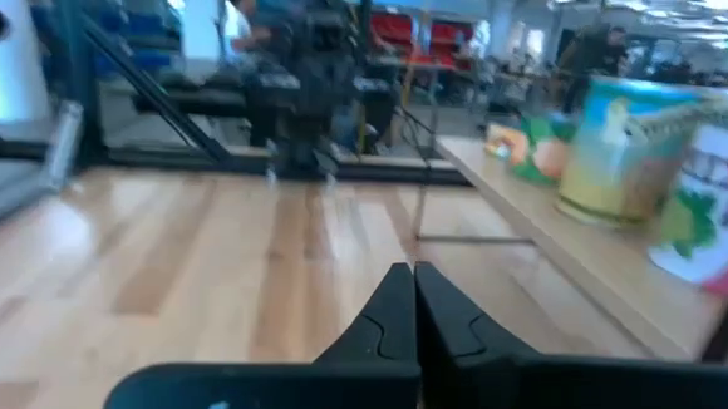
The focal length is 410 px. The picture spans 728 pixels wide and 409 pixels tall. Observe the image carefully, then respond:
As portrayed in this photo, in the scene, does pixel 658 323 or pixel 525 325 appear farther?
pixel 525 325

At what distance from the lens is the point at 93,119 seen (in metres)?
0.687

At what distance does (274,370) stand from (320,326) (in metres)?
0.365

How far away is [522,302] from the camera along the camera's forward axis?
0.455 metres

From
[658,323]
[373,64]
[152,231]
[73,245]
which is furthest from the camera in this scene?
[373,64]

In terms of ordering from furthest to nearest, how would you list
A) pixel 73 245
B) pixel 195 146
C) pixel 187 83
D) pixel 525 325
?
pixel 187 83 > pixel 195 146 > pixel 73 245 > pixel 525 325

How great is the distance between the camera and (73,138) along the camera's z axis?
2.126 feet

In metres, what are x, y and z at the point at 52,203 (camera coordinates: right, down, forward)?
(-0.441, -0.001, 0.570)

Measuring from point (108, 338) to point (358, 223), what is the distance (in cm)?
35.1

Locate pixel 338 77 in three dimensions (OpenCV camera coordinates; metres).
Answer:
(-0.033, -0.164, 0.528)

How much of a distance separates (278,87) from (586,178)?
0.393m

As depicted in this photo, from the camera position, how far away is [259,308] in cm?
40.0

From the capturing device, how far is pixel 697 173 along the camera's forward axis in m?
0.221

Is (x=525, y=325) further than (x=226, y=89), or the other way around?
(x=226, y=89)

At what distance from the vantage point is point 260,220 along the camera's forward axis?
586 mm

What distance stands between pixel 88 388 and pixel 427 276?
0.317 metres

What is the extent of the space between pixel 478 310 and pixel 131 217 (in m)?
0.587

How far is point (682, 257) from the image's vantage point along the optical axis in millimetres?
228

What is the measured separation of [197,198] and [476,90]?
13.628 feet

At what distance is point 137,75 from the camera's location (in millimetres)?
665

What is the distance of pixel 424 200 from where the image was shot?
72.8 cm

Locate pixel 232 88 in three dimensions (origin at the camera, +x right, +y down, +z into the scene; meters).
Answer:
(-0.389, -0.344, 1.211)
